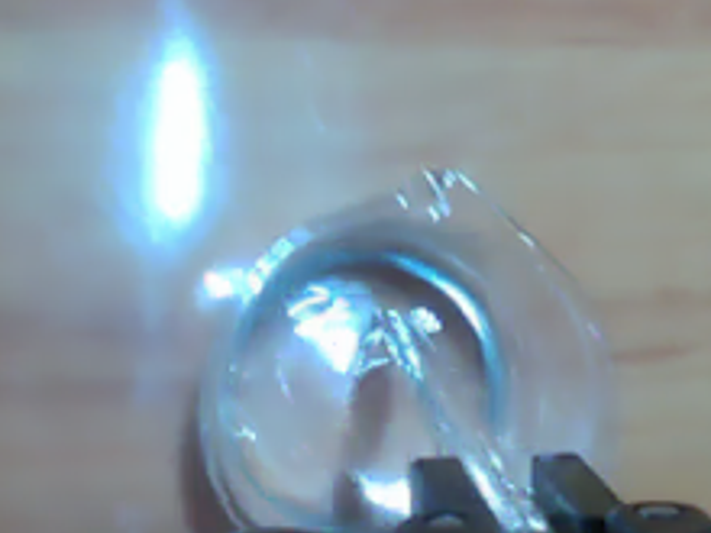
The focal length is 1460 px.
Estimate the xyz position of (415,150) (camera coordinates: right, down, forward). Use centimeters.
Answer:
(1.7, -3.3, 41.8)

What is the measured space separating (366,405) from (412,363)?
0.056 feet

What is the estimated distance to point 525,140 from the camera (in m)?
0.422

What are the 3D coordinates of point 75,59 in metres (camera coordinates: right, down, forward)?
(-0.079, -0.058, 0.407)

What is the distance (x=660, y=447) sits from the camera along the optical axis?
42.2cm

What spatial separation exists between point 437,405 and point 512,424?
2.1 cm

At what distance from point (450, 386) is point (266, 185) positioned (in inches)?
2.97

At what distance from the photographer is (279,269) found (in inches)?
15.91

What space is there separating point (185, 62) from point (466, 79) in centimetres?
8.1

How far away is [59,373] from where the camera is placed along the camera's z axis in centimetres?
40.1

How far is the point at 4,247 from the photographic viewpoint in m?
0.401

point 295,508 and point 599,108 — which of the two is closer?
point 295,508

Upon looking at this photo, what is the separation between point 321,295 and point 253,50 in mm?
73

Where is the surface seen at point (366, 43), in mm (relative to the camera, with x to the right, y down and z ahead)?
(3, -64, 418)

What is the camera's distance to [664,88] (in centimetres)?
42.8

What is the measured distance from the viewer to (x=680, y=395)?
424 millimetres

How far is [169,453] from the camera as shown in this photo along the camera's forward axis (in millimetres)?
404

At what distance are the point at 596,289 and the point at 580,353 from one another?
0.062 feet

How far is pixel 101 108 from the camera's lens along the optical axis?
16.02 inches
